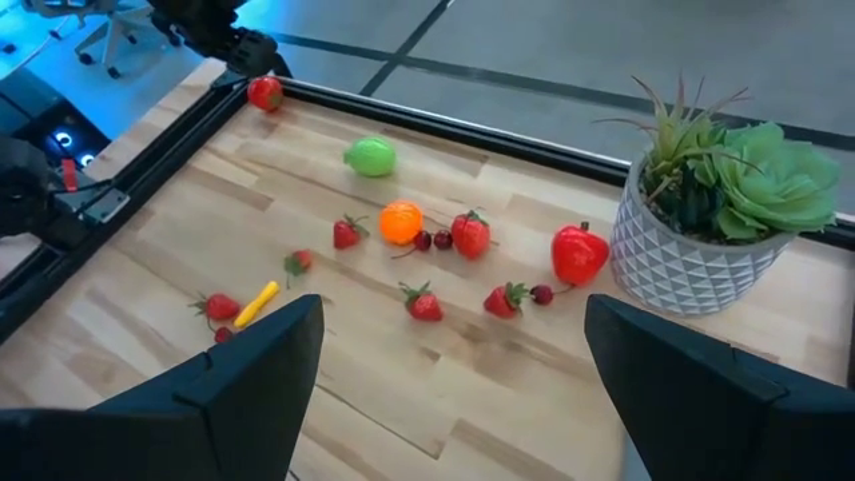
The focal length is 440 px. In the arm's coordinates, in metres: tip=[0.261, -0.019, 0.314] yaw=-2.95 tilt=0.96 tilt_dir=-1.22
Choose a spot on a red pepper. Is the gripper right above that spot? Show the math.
Red pepper: at (580, 249)
Going straight down, the gripper lands at: (519, 462)
Gap right in the image: about 0.081 m
Gap up in the image: about 0.184 m
Image right, in the arm's axes = (cos(yaw), sin(yaw)) = (cos(-2.95), sin(-2.95)) = (-0.982, -0.190)
Image up, in the arm's axes = (-sin(yaw), cos(yaw)) = (0.190, -0.982)
Move = gap right * image right + gap up * image up = 0.081 * (-0.982, -0.190) + 0.184 * (0.190, -0.982) = (-0.045, -0.196) m
Goal = tip + move = (0.261, -0.019) + (-0.045, -0.196) = (0.216, -0.215) m
Distance to move = sqrt((-0.045)^2 + (-0.196)^2) = 0.201 m
Lined up (within 0.02 m)? 0.201 >= 0.02, so no
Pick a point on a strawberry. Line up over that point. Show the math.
Strawberry: at (470, 227)
Going straight down, the gripper lands at: (519, 462)
Gap right in the image: about -0.027 m
Gap up in the image: about 0.228 m
Image right, in the arm's axes = (cos(yaw), sin(yaw)) = (cos(-2.95), sin(-2.95)) = (-0.982, -0.190)
Image up, in the arm's axes = (-sin(yaw), cos(yaw)) = (0.190, -0.982)
Move = gap right * image right + gap up * image up = -0.027 * (-0.982, -0.190) + 0.228 * (0.190, -0.982) = (0.070, -0.219) m
Goal = tip + move = (0.261, -0.019) + (0.070, -0.219) = (0.331, -0.238) m
Distance to move = sqrt(0.070^2 + (-0.219)^2) = 0.230 m
Lined up before the move (within 0.02 m)? 0.230 >= 0.02, so no
